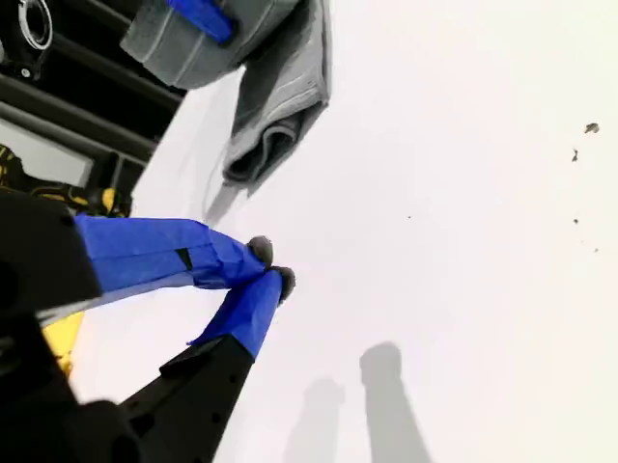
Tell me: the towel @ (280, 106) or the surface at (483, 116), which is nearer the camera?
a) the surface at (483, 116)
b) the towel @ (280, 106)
a) the surface at (483, 116)
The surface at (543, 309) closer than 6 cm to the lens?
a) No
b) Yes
a) No
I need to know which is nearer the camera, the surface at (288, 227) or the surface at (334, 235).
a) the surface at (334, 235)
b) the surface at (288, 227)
a) the surface at (334, 235)
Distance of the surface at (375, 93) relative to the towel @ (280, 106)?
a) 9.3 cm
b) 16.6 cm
a) 9.3 cm
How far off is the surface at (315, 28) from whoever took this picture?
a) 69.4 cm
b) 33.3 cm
b) 33.3 cm
